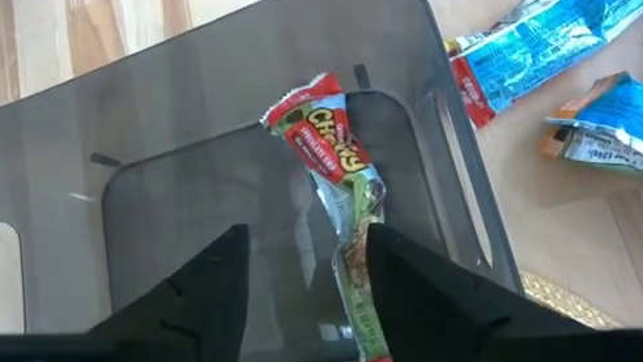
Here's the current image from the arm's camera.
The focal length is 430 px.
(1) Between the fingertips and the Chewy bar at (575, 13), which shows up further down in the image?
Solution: In the image, the fingertips appear further down.
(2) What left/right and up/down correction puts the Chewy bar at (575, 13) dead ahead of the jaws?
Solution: Go 106 mm right and 56 mm up.
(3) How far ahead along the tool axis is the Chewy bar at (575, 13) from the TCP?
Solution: About 80 mm.
